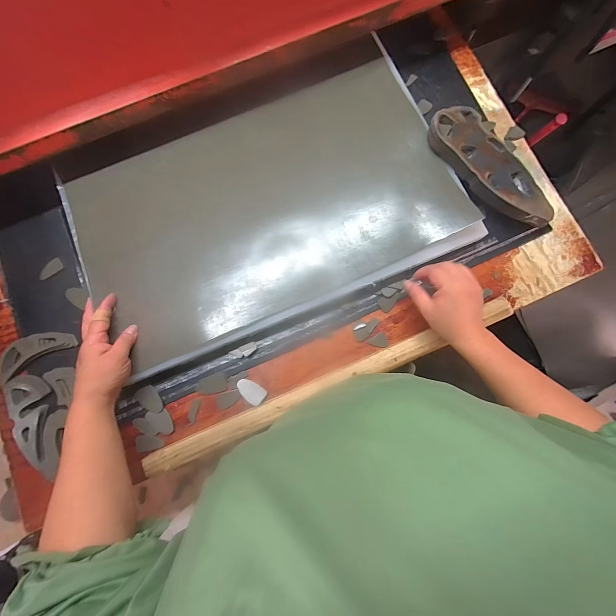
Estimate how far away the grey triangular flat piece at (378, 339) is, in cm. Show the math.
Edges: (367, 341), (388, 342)
True size ≈ 3.4 cm
Apparent size = sqrt((388 - 367)^2 + (342 - 341)^2) = 21 px
Focal length ≈ 280 px
Depth = focal length * true size / apparent size = 280 * 3.4 / 21 = 45.3 cm
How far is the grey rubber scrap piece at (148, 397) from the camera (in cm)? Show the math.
Edges: (140, 389), (162, 411)
True size ≈ 4.7 cm
Apparent size = sqrt((162 - 140)^2 + (411 - 389)^2) = 31 px
Depth = focal length * true size / apparent size = 280 * 4.7 / 31 = 42.5 cm
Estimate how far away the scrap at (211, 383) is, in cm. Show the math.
Edges: (196, 390), (227, 380)
True size ≈ 5.0 cm
Apparent size = sqrt((227 - 196)^2 + (390 - 380)^2) = 33 px
Depth = focal length * true size / apparent size = 280 * 5.0 / 33 = 42.4 cm
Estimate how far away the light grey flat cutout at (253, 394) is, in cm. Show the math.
Edges: (237, 381), (263, 401)
True size ≈ 5.0 cm
Apparent size = sqrt((263 - 237)^2 + (401 - 381)^2) = 33 px
Depth = focal length * true size / apparent size = 280 * 5.0 / 33 = 42.4 cm
